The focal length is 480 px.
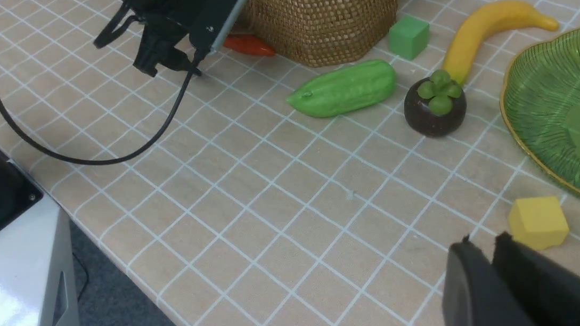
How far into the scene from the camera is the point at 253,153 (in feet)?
1.772

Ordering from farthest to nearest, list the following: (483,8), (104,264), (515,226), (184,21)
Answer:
(104,264) → (483,8) → (184,21) → (515,226)

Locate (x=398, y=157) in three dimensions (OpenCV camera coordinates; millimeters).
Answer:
(115, -6, 513)

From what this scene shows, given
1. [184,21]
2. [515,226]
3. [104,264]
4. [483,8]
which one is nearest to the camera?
[515,226]

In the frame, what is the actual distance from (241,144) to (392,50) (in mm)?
230

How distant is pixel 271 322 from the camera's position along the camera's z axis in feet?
1.377

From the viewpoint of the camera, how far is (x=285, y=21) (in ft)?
1.889

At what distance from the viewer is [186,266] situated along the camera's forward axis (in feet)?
1.521

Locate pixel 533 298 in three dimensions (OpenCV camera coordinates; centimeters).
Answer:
(4.4, 2.4, 8.8)

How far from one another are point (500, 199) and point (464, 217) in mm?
42

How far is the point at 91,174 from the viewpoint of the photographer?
55.0cm

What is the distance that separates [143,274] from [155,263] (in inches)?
0.56

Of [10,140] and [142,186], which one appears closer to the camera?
[142,186]

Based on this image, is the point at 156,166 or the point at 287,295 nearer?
the point at 287,295

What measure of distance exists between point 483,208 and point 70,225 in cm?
43.9

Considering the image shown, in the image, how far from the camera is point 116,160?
550mm

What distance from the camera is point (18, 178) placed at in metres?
0.521

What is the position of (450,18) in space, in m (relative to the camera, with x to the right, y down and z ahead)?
(0.214, -0.193, 0.643)

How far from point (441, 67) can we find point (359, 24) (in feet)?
0.350

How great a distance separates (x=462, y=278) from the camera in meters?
0.093

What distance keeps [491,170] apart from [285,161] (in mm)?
213

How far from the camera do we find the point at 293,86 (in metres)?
0.599

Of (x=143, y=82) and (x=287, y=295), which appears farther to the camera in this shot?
(x=143, y=82)
